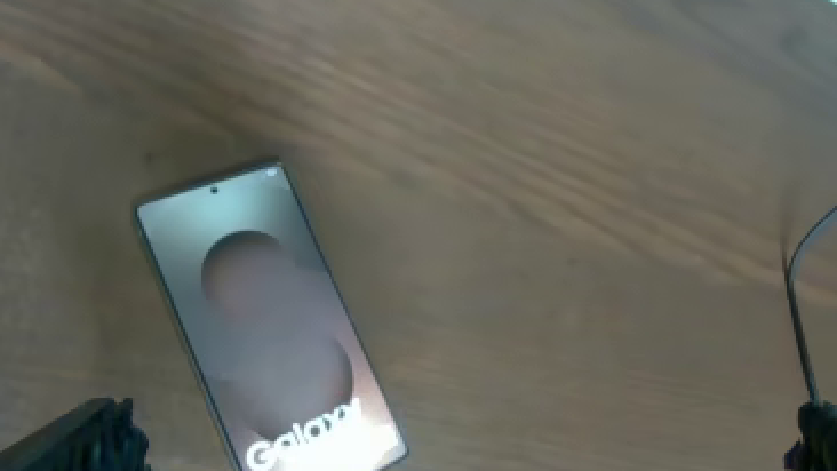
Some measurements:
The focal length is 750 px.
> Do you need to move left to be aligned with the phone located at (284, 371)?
Yes
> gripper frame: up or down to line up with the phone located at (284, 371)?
It's down.
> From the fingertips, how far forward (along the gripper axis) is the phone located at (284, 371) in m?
Roughly 0.202 meters ahead of the tips.
